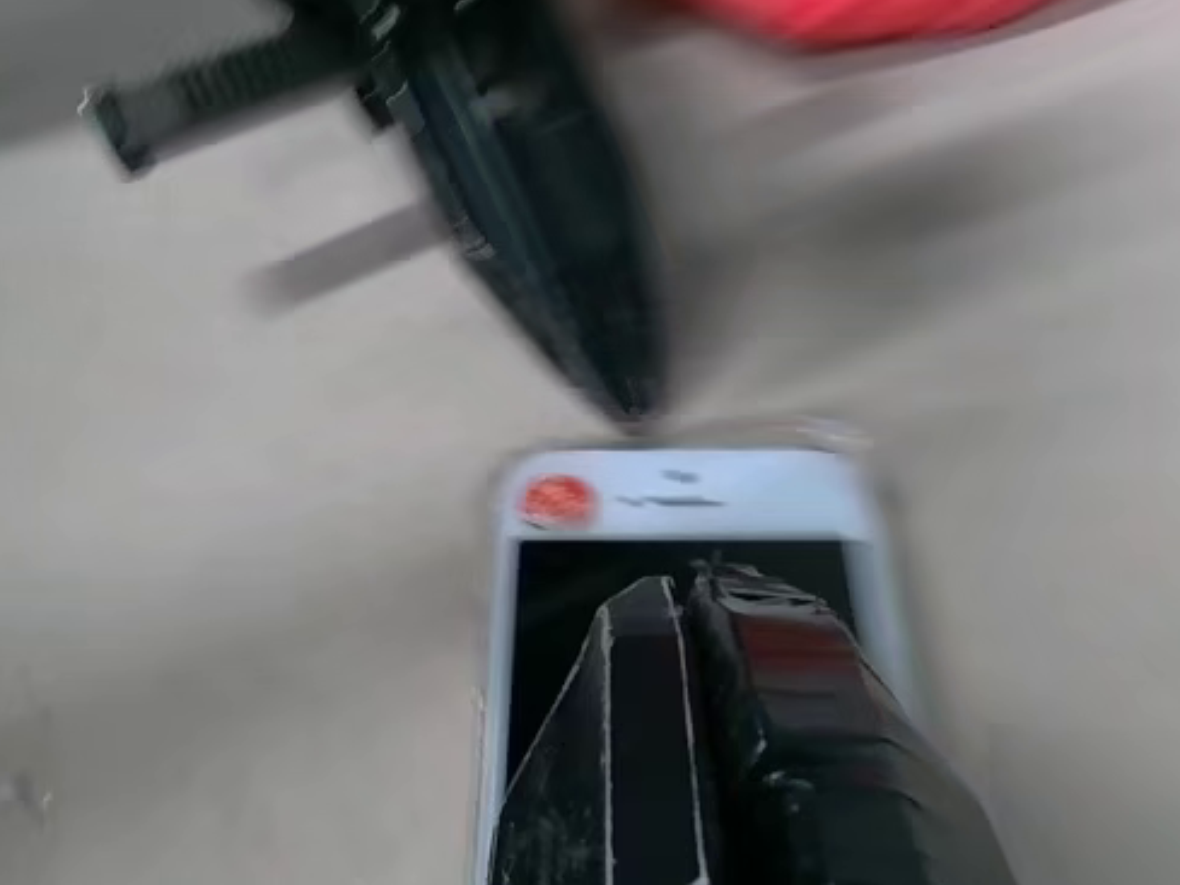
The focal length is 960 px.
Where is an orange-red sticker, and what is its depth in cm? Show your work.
Position in the image: (558, 500)
Endpoints: (522, 502), (594, 502)
Size in pixels = 594 - 522 = 72 px
True size ≈ 1.1 cm
Depth = focal length × true size / size in pixels = 960 × 1.1 / 72 = 14.7 cm
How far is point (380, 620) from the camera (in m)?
0.146
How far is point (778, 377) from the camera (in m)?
0.160
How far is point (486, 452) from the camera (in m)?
0.160
